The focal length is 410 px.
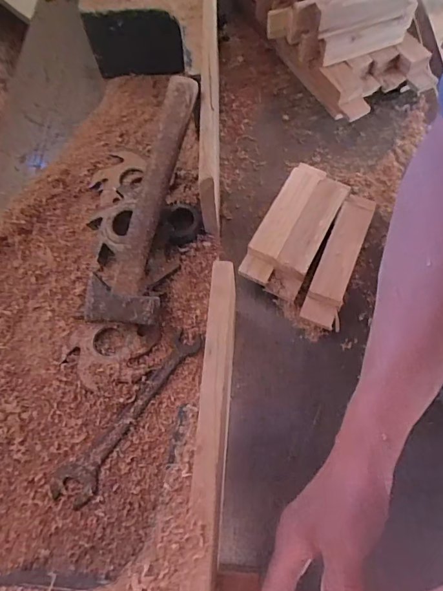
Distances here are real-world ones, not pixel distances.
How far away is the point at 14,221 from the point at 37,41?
0.390 meters

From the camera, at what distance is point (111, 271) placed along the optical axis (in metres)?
0.527

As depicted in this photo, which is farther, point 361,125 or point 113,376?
point 361,125

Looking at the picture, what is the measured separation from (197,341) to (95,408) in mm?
137

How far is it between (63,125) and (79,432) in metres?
0.459

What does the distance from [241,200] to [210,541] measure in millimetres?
417

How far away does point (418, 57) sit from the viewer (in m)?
0.604

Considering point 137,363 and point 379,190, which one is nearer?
point 137,363

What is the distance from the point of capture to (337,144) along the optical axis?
610 millimetres

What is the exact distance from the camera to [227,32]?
684 millimetres

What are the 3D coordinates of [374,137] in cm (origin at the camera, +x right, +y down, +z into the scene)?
(22.4, -23.2, 61.0)

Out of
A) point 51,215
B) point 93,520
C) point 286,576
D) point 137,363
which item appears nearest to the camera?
point 286,576

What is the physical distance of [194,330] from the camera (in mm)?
496

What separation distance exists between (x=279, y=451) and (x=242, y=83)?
1.789 ft

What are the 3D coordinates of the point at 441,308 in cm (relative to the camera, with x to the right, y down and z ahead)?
(15.6, 0.9, 29.4)

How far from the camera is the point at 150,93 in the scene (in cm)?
66.1

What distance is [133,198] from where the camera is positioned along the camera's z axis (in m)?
0.527

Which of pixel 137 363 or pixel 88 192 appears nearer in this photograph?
pixel 137 363

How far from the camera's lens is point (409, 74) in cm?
61.3

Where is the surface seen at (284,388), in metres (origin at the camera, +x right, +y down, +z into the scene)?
(0.072, 0.107, 0.474)

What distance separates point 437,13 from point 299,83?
1.475 metres

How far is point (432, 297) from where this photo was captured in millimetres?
293

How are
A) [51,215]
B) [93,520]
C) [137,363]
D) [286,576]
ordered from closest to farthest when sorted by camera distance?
1. [286,576]
2. [93,520]
3. [137,363]
4. [51,215]
